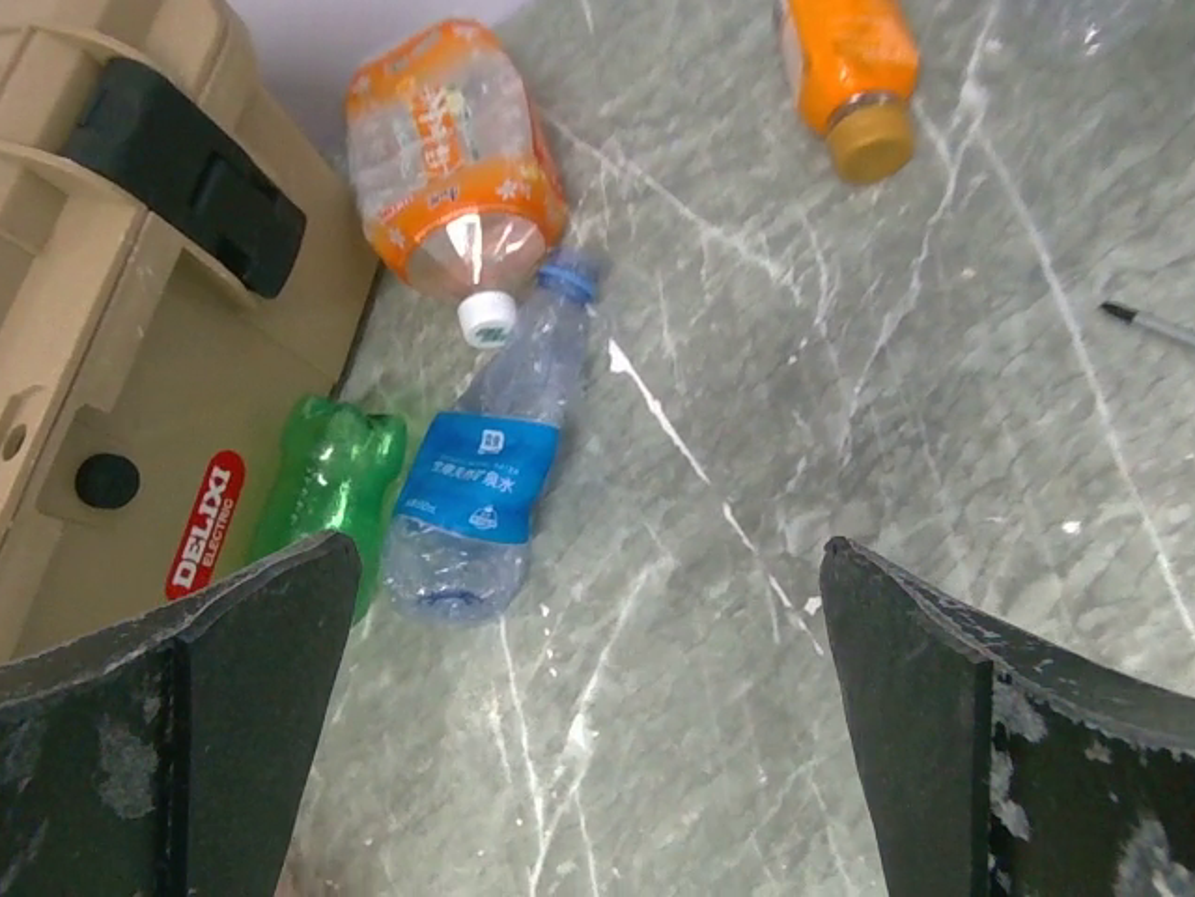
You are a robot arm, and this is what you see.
After a quarter turn to the right, which edge would the toolbox at (101, 260) be closer to, the top or bottom? -> top
Would panning the wrist camera slightly left bring the toolbox at (101, 260) nearer the image centre? -> yes
